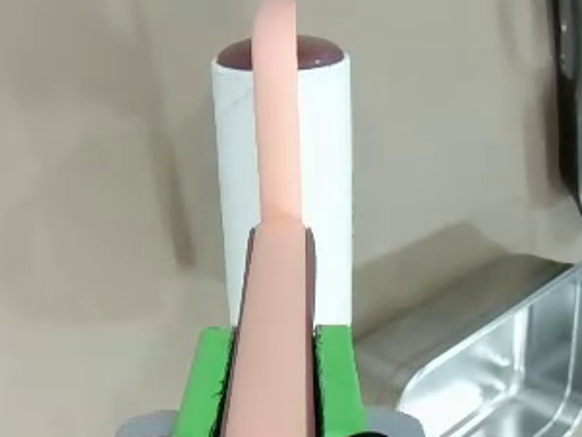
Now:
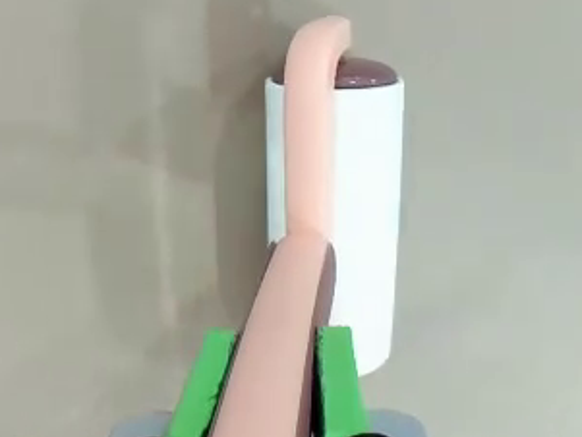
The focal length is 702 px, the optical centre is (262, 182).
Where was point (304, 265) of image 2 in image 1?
moved
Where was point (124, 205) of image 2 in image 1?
out of view
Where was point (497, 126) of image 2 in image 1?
out of view
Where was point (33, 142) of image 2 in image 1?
out of view
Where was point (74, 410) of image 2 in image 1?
out of view
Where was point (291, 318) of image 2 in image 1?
moved
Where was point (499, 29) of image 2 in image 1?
out of view
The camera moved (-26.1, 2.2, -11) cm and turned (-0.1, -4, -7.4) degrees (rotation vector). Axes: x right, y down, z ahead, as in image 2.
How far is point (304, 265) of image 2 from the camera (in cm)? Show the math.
In image 1: it moved, so can't triangulate
Estimated depth: about 17.9 cm
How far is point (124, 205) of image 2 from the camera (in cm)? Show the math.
In image 1: out of view, so can't triangulate
Estimated depth: about 22.4 cm
